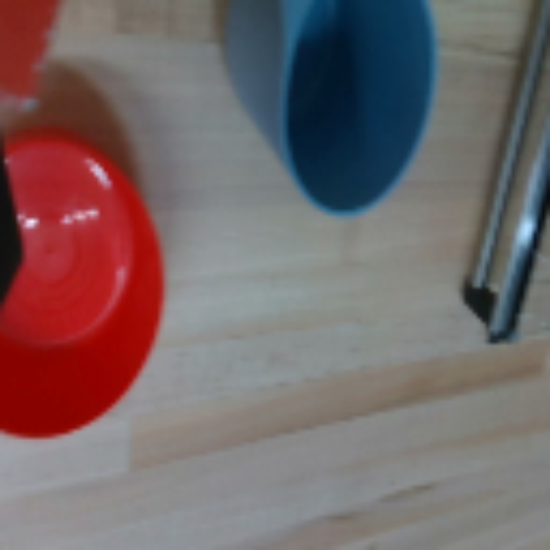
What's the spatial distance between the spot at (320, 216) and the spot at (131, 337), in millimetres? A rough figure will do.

144 millimetres

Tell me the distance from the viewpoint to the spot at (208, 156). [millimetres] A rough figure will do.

328 millimetres

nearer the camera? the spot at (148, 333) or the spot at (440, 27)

the spot at (148, 333)

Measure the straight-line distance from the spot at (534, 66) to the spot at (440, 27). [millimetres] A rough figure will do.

88 millimetres

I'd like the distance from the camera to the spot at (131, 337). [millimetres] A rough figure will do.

309 millimetres

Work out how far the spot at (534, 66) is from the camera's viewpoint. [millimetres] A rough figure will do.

395 millimetres

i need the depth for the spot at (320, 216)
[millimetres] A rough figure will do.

373 millimetres

